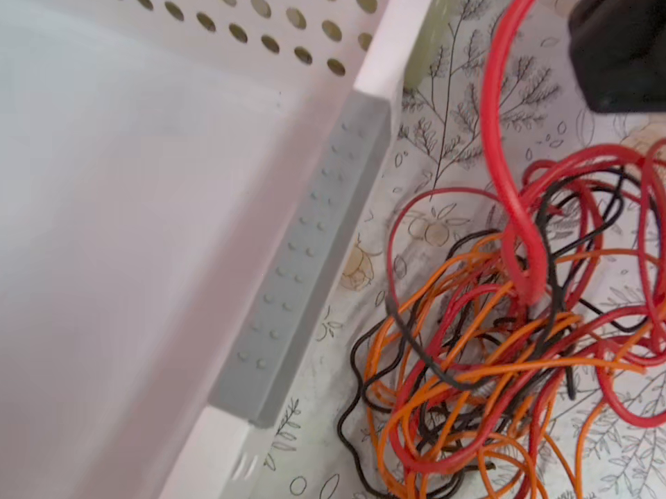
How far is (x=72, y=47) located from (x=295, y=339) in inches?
8.51

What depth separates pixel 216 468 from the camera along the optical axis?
91mm

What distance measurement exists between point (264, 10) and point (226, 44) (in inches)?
1.14

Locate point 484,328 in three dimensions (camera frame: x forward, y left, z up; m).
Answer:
(0.171, -0.059, -0.029)

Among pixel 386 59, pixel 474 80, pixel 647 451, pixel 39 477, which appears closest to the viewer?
pixel 386 59

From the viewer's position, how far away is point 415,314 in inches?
7.04

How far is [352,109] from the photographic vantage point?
0.12 m

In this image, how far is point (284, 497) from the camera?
0.16 m

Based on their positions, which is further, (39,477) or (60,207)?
(60,207)

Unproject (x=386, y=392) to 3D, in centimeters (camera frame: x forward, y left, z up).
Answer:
(17.3, -2.1, -5.2)

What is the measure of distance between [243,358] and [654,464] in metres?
0.16

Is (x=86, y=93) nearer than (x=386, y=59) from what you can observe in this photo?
No

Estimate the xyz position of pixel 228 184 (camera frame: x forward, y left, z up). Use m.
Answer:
(0.217, 0.042, 0.024)

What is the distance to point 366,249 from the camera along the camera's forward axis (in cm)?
19.9

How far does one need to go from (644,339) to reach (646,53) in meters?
0.13

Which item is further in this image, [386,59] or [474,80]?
[474,80]

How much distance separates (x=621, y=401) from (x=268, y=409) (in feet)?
0.47

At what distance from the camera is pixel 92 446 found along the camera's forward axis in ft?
0.58

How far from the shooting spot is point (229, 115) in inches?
9.11

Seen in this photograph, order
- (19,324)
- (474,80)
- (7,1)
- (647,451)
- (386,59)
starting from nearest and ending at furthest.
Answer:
1. (386,59)
2. (647,451)
3. (19,324)
4. (474,80)
5. (7,1)

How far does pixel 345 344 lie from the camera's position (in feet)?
0.60

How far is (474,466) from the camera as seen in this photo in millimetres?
156

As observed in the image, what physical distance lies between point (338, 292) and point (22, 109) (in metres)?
0.16
